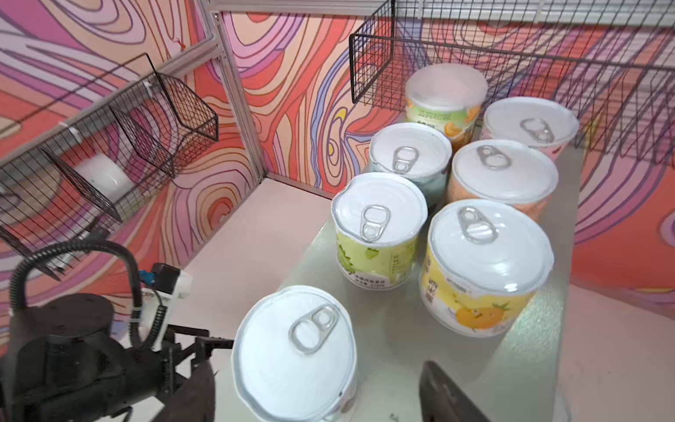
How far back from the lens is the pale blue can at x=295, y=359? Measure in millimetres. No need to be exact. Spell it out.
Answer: One hundred seventy millimetres
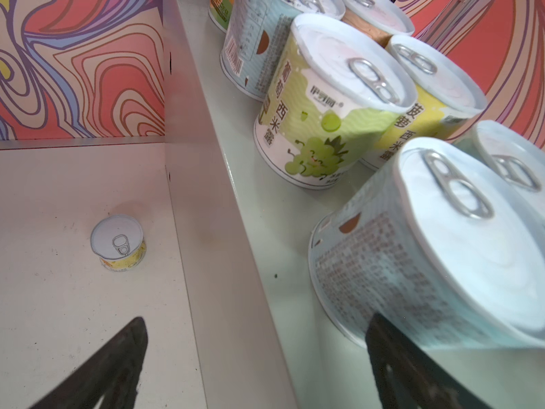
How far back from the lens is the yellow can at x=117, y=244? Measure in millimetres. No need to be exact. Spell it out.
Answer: Three hundred forty-nine millimetres
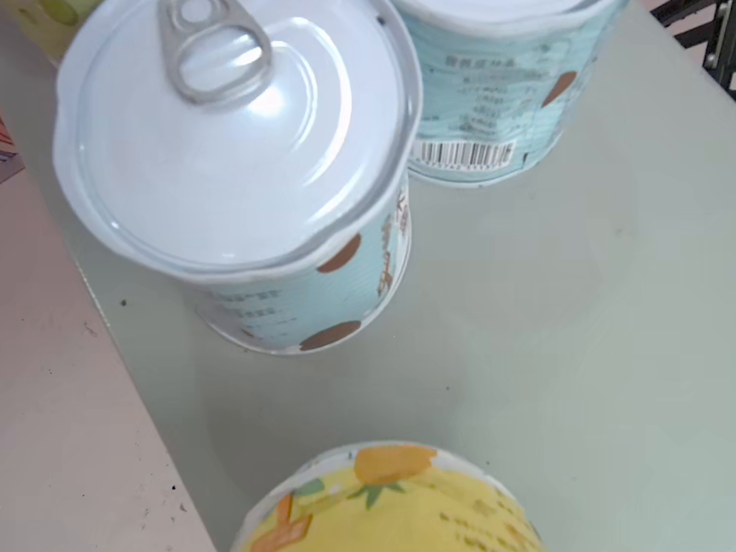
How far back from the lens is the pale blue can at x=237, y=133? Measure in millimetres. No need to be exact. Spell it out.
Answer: One hundred four millimetres
